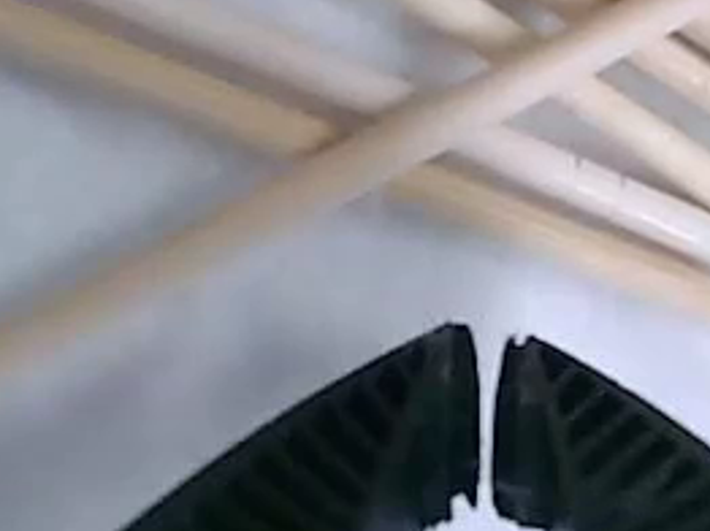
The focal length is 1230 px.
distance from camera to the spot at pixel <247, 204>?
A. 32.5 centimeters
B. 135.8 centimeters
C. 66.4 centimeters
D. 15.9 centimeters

D

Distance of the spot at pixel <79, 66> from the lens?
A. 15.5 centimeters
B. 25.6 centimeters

A

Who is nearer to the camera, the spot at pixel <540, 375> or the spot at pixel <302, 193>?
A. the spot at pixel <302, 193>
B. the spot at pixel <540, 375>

B

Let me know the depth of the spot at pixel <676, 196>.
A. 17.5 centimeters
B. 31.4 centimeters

A

